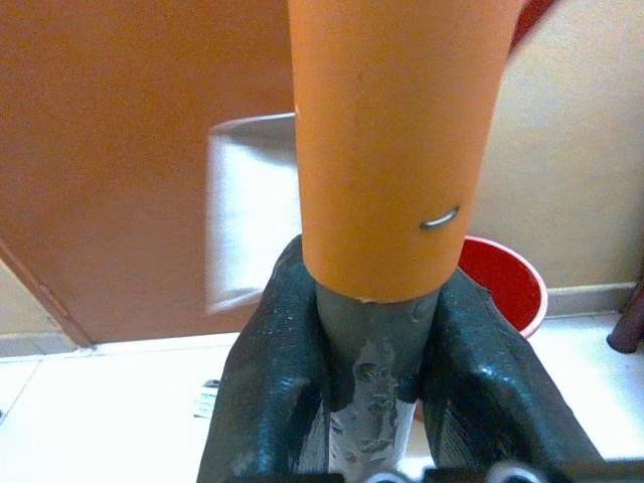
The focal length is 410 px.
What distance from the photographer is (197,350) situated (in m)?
0.993

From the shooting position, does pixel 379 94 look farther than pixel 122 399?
No

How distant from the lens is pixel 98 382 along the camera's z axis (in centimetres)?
94.9

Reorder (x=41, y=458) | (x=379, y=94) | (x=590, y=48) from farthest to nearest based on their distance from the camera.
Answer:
(x=41, y=458)
(x=590, y=48)
(x=379, y=94)

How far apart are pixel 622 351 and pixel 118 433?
1.084 metres

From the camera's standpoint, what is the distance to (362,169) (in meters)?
0.060

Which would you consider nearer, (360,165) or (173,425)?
(360,165)

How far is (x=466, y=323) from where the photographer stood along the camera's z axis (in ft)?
0.212

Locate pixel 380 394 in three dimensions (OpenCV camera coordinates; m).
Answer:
(0.010, 0.028, 0.074)

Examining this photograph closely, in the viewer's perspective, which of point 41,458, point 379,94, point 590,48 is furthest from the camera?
point 41,458

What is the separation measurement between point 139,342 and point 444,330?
1104 millimetres

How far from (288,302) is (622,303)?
3.515 feet

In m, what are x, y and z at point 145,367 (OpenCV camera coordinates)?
(-0.435, 0.301, 0.970)

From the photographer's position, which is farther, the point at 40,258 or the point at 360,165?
the point at 40,258

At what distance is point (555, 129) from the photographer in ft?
2.109

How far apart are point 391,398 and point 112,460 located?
3.132 feet

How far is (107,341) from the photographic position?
102.6cm

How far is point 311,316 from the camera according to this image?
67 mm

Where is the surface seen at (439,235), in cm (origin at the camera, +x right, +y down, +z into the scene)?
(1.6, -0.1, 5.8)

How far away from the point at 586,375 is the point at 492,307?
99.5 centimetres

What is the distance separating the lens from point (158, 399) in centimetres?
90.3

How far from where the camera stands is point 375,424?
0.080 metres
